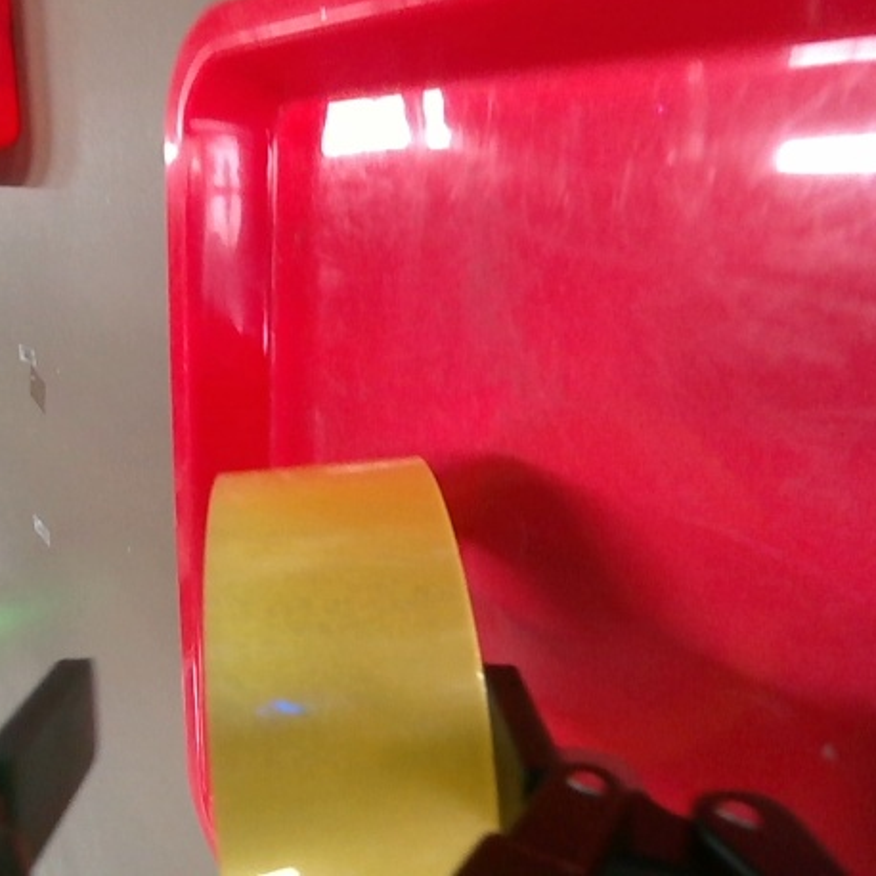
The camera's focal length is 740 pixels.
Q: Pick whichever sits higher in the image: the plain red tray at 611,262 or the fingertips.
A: The plain red tray at 611,262 is higher in the image.
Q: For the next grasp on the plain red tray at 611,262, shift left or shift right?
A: Right, no doubt.
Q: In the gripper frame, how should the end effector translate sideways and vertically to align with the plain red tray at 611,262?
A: You'd move 70 millimeters to the right and 94 millimeters up.
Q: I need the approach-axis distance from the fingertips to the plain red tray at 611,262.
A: Close to 10 millimeters.
